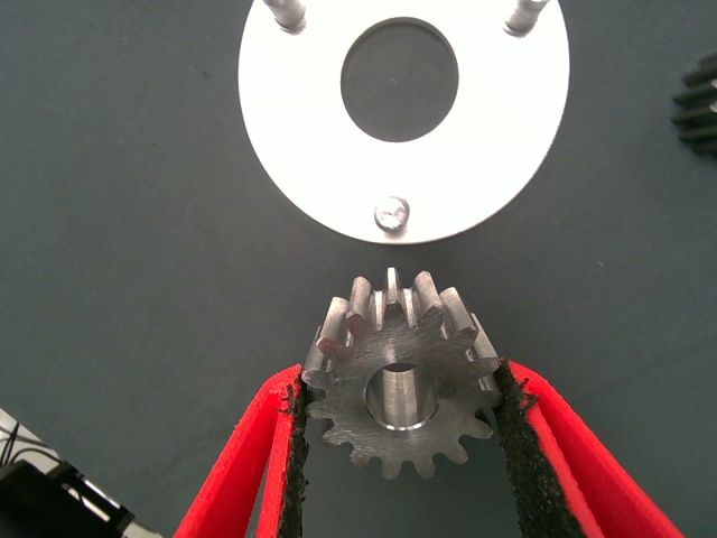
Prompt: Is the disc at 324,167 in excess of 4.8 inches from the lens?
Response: yes

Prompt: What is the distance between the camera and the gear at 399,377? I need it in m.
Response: about 0.103 meters

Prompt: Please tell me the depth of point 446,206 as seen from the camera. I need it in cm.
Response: about 18.5 centimeters

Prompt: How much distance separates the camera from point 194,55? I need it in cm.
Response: about 18.4 centimeters

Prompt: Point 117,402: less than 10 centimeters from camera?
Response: no

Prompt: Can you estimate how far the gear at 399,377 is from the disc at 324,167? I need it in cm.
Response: about 10.9 centimeters

